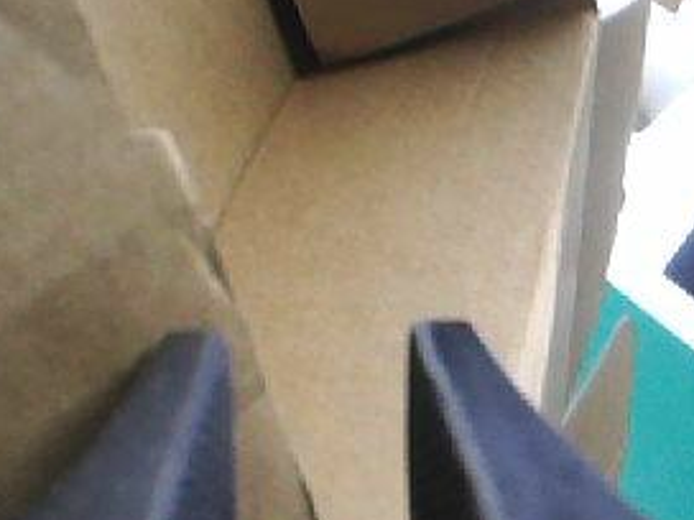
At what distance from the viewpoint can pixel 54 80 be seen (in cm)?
10.5

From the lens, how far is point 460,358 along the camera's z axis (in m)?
0.109

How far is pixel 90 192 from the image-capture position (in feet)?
0.359

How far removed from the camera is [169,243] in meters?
0.116

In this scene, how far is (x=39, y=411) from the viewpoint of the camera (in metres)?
0.108

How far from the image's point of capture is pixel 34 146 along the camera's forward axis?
10.5 centimetres

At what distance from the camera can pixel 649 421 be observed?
812 mm

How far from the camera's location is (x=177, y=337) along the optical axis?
115mm

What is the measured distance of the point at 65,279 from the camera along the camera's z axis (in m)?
0.109
